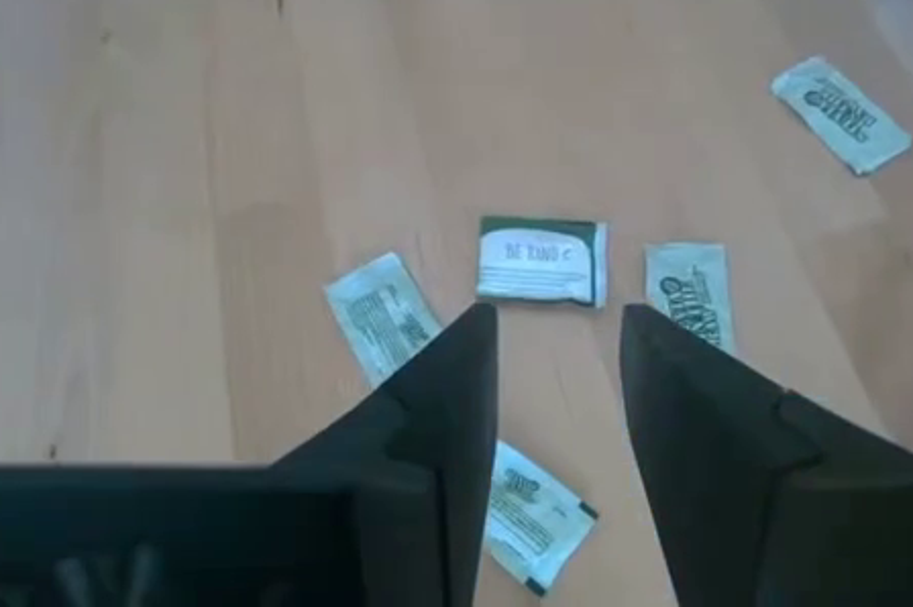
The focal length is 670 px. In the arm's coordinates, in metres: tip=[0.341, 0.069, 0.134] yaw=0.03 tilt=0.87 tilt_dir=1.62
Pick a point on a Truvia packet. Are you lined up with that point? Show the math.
Truvia packet: at (543, 257)
Going straight down, the gripper lands at: (527, 485)
Gap right in the image ≈ 0.009 m
Gap up in the image ≈ 0.089 m
Image right, in the arm's axes = (cos(yaw), sin(yaw)) = (cos(0.03), sin(0.03)) = (1.000, 0.030)
Image up, in the arm's axes = (-sin(yaw), cos(yaw)) = (-0.030, 1.000)
Move = gap right · image right + gap up · image up = 0.009 · (1.000, 0.030) + 0.089 · (-0.030, 1.000) = (0.006, 0.089) m
New position = tip + move = (0.341, 0.069) + (0.006, 0.089) = (0.347, 0.158) m
Distance to move = √(0.006² + 0.089²) = 0.089 m
Lined up (within 0.02 m)? 0.089 ≥ 0.02, so no
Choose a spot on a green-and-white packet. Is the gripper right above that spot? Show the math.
Green-and-white packet: at (687, 292)
Going straight down, the gripper lands at: (527, 485)
Gap right in the image ≈ 0.066 m
Gap up in the image ≈ 0.074 m
Image right, in the arm's axes = (cos(yaw), sin(yaw)) = (cos(0.03), sin(0.03)) = (1.000, 0.030)
Image up, in the arm's axes = (-sin(yaw), cos(yaw)) = (-0.030, 1.000)
Move = gap right · image right + gap up · image up = 0.066 · (1.000, 0.030) + 0.074 · (-0.030, 1.000) = (0.064, 0.076) m
New position = tip + move = (0.341, 0.069) + (0.064, 0.076) = (0.405, 0.145) m
Distance to move = √(0.064² + 0.076²) = 0.099 m
Lined up (within 0.02 m)? 0.099 ≥ 0.02, so no
